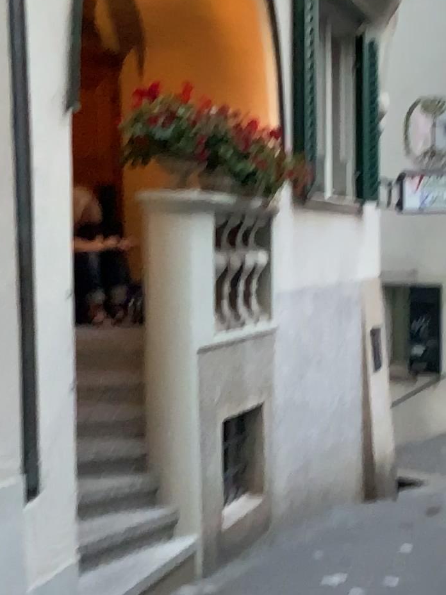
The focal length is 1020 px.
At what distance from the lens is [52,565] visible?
4.41 metres

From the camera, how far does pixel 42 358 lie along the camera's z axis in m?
4.32

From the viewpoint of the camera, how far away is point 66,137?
4544 mm

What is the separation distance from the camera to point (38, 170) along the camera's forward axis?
4.25 m

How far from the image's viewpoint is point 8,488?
161 inches
